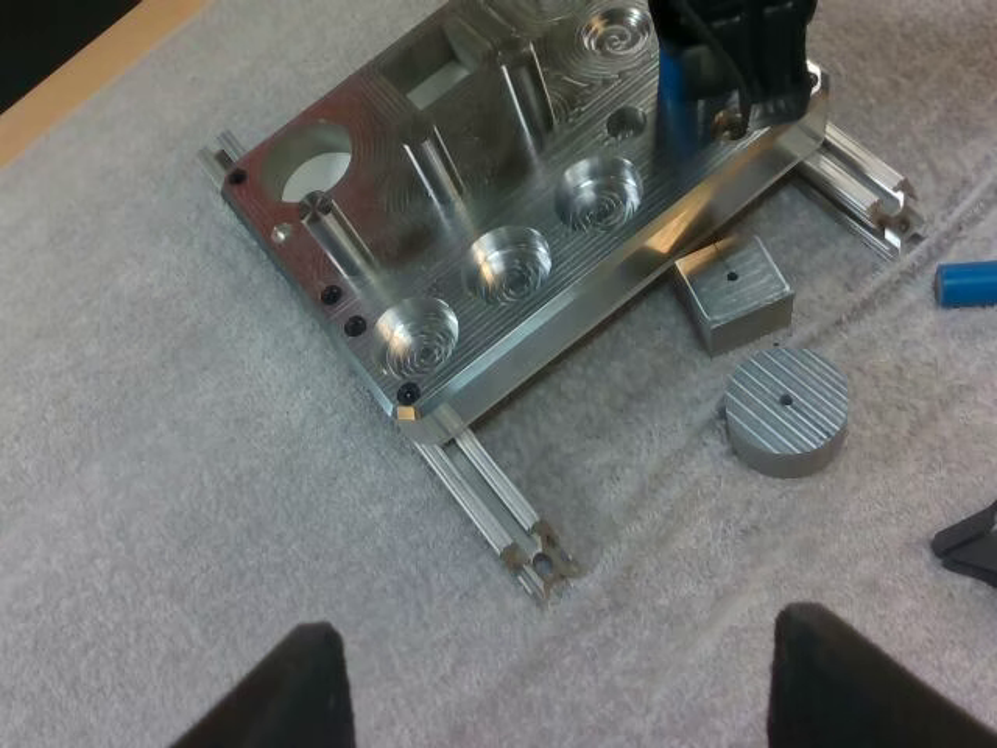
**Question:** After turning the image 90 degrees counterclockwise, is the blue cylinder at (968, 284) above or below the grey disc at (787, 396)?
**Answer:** Above.

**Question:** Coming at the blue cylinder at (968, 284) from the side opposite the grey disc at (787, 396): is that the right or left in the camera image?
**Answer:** Right.

